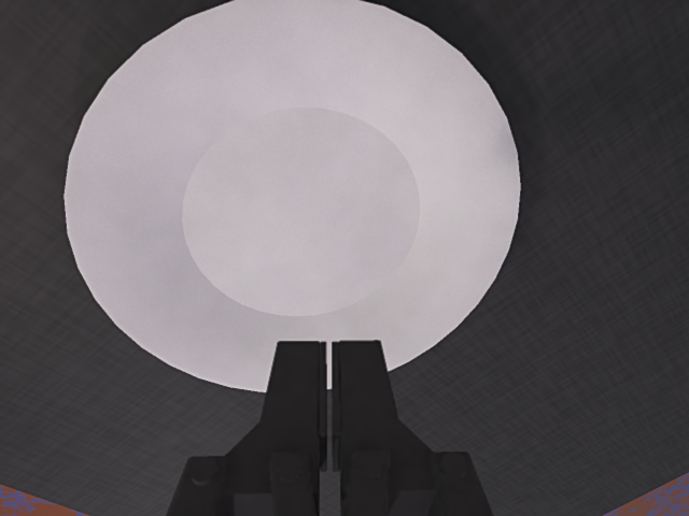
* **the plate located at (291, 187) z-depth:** 0.20 m.
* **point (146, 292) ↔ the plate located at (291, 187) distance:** 0.08 m.
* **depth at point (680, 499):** 1.90 m.
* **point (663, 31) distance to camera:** 0.19 m.
